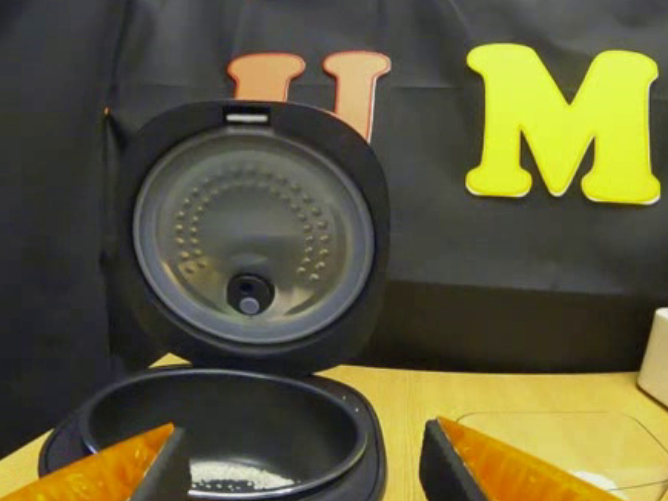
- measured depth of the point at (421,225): 80.5 centimeters
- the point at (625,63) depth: 65.9 centimeters
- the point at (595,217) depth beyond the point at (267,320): 32.0 centimeters
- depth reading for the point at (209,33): 91.8 centimeters
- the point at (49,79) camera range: 79.3 centimeters
